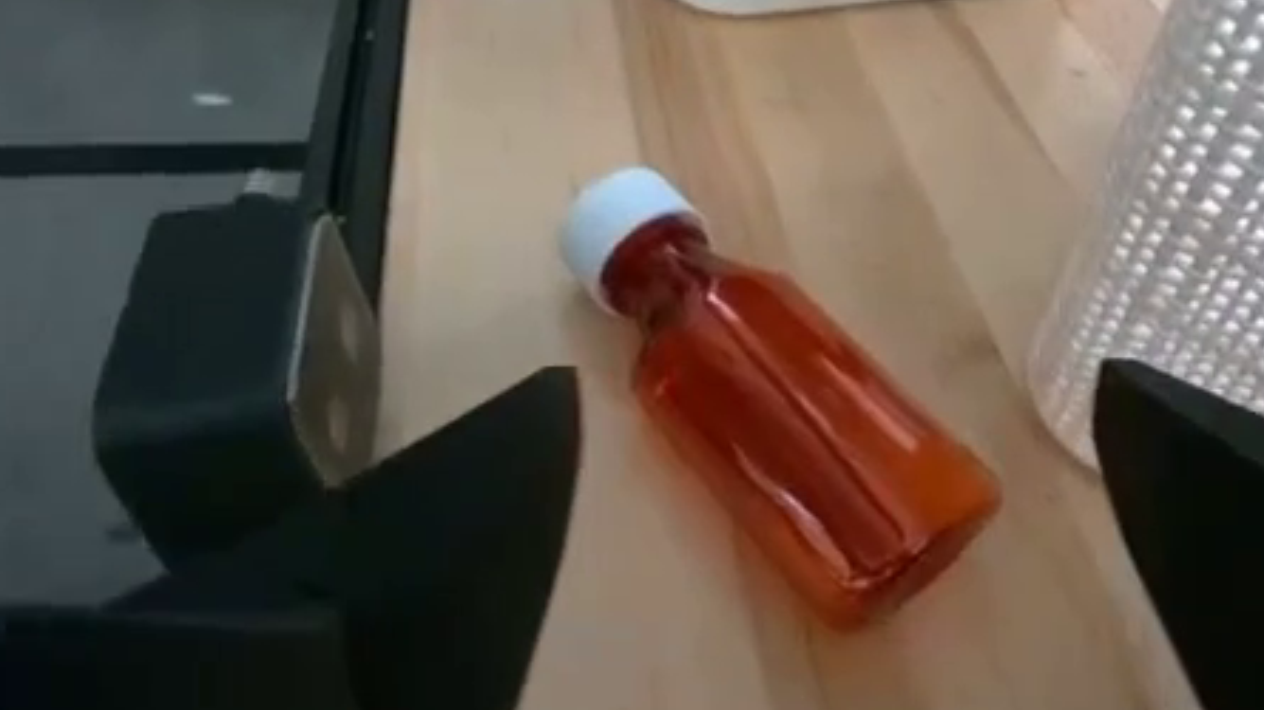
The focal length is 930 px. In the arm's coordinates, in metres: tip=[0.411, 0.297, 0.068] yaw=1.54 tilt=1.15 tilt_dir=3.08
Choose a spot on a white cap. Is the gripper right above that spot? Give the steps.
White cap: pixel (629, 197)
Spot straight below the gripper: (794, 676)
Error right in the picture ≈ -0.039 m
Error up in the picture ≈ 0.088 m
Picture right, in the arm's axes = (cos(yaw), sin(yaw)) = (cos(1.54), sin(1.54)) = (0.031, 1.000)
Picture up, in the arm's axes = (-sin(yaw), cos(yaw)) = (-1.000, 0.031)
Move = error right * picture right + error up * picture up = -0.039 * (0.031, 1.000) + 0.088 * (-1.000, 0.031) = (-0.089, -0.036) m
Target = tip + move = (0.411, 0.297) + (-0.089, -0.036) = (0.322, 0.261) m
Length of the move = sqrt((-0.089)^2 + (-0.036)^2) = 0.096 m
Lined up (within 0.02 m)? 0.096 >= 0.02, so no
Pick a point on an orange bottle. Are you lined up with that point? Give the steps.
Orange bottle: pixel (845, 478)
Spot straight below the gripper: (794, 676)
Error right in the picture ≈ 0.006 m
Error up in the picture ≈ 0.025 m
Picture right, in the arm's axes = (cos(yaw), sin(yaw)) = (cos(1.54), sin(1.54)) = (0.031, 1.000)
Picture up, in the arm's axes = (-sin(yaw), cos(yaw)) = (-1.000, 0.031)
Move = error right * picture right + error up * picture up = 0.006 * (0.031, 1.000) + 0.025 * (-1.000, 0.031) = (-0.025, 0.007) m
Target = tip + move = (0.411, 0.297) + (-0.025, 0.007) = (0.386, 0.304) m
Length of the move = sqrt((-0.025)^2 + 0.007^2) = 0.026 m
Lined up (within 0.02 m)? 0.026 >= 0.02, so no
